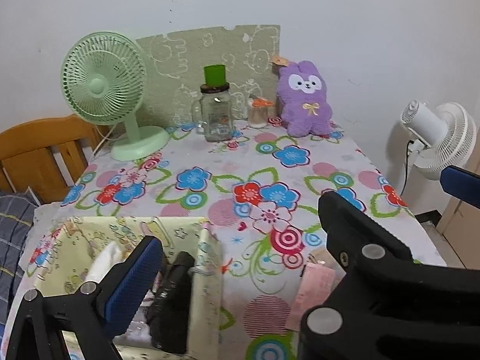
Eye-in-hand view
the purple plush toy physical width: 0.117 m
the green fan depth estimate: 0.372 m
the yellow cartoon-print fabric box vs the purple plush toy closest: the yellow cartoon-print fabric box
